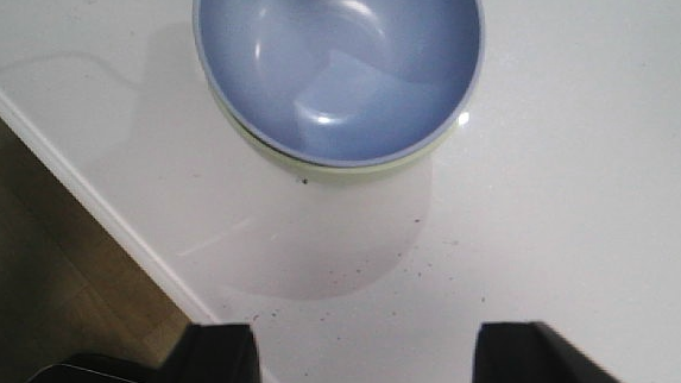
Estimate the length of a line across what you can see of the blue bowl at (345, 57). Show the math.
True span ≈ 13.1 cm
Opposite edges: (199, 52), (480, 52)
Apparent span = 480 - 199 = 281 px
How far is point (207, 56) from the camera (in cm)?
26.1
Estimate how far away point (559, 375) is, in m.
0.092
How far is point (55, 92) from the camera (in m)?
0.335
